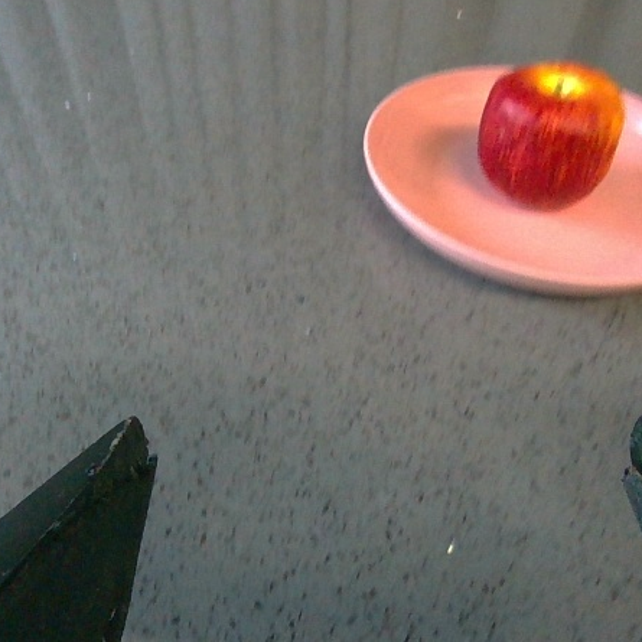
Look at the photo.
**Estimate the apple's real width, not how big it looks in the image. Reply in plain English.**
To grasp the apple, the gripper must open about 67 mm.

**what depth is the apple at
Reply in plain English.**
The range from the camera to the apple is 269 mm.

